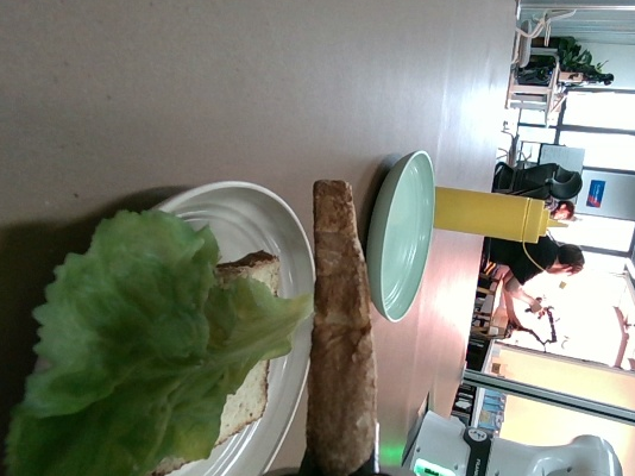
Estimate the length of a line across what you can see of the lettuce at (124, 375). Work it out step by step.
Actual size ≈ 7.9 cm
Opposite edges: (38, 308), (213, 444)
Size in the image = √((213 - 38)² + (444 - 308)²) = 222 px
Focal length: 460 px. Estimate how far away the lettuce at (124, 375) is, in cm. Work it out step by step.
Depth = focal length × actual size / size in the image = 460 × 7.9 / 222 = 16.4 cm
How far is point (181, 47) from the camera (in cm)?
21.0
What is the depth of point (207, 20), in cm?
22.2
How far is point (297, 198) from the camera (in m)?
0.334
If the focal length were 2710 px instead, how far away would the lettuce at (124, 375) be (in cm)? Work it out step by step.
Depth = focal length × actual size / size in the image = 2710 × 7.9 / 222 = 96.4 cm
